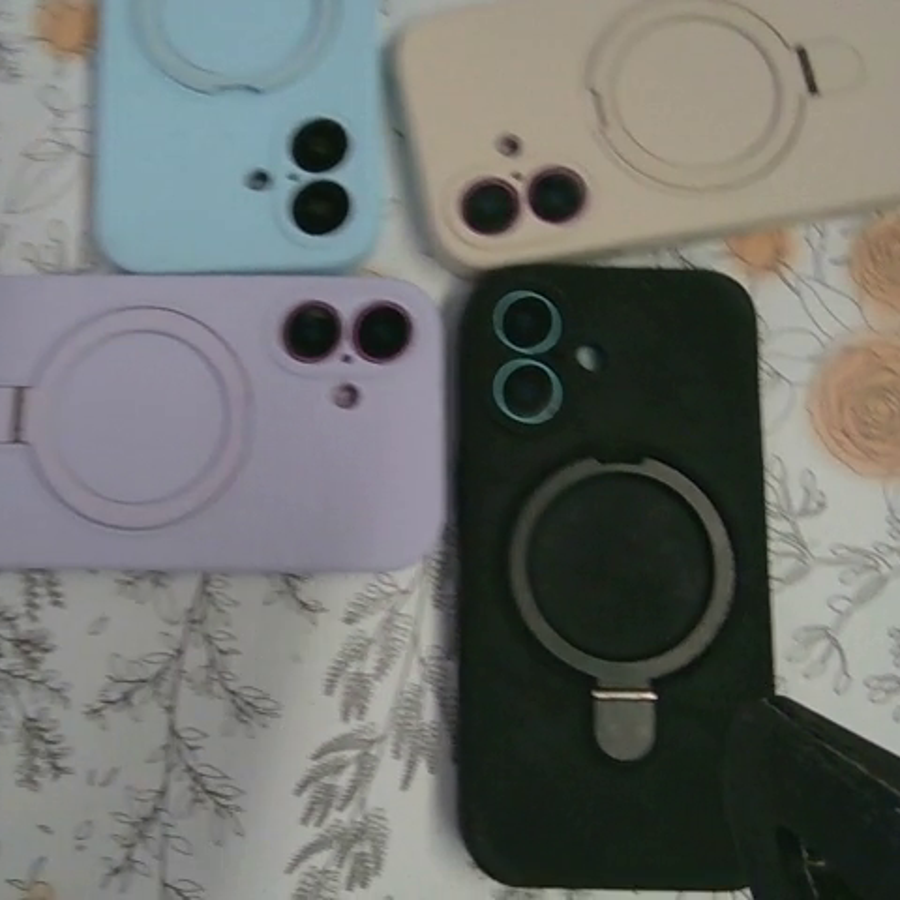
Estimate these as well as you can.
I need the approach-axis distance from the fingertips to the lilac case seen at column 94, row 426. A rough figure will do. roughly 0.11 metres
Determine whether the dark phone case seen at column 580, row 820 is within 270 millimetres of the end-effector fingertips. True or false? true
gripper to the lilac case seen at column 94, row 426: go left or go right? left
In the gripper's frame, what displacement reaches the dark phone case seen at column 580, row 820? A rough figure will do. right 0.05 metres; down 0.09 metres; forward 0.06 metres
